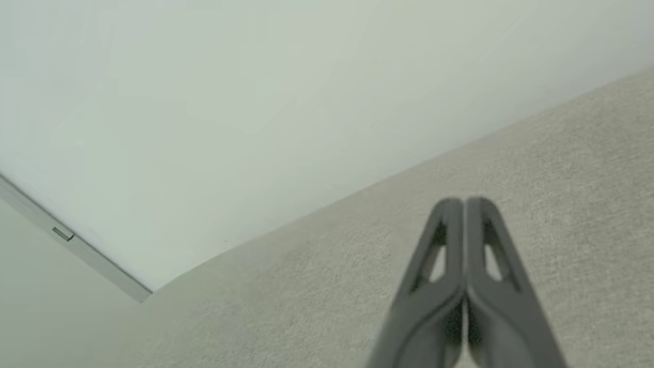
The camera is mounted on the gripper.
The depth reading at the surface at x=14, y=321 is 1.047 meters.
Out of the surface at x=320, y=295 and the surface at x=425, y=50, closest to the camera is the surface at x=320, y=295.
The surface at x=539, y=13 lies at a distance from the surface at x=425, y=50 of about 0.150 meters.
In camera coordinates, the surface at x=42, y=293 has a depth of 1.098 meters.
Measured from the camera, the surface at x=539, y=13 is 0.578 meters away.
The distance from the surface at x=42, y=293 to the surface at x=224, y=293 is 0.640 meters.
